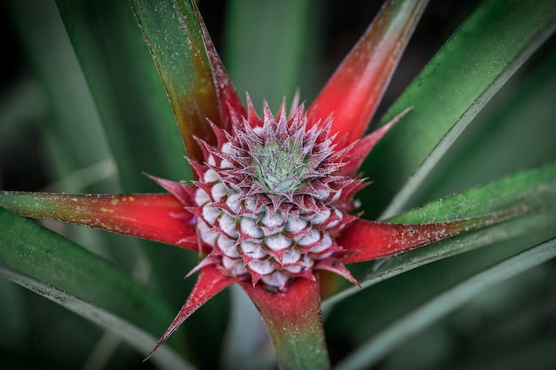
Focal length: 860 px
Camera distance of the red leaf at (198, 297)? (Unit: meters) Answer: Roughly 0.329 m
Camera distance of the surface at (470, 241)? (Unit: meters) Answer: Roughly 0.328 m
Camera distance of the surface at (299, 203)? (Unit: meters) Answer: Roughly 0.323 m
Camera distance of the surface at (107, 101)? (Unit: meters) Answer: Roughly 0.417 m
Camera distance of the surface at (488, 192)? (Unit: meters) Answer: Roughly 0.338 m
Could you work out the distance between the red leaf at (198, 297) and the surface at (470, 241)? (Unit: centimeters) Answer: Roughly 10.6 cm
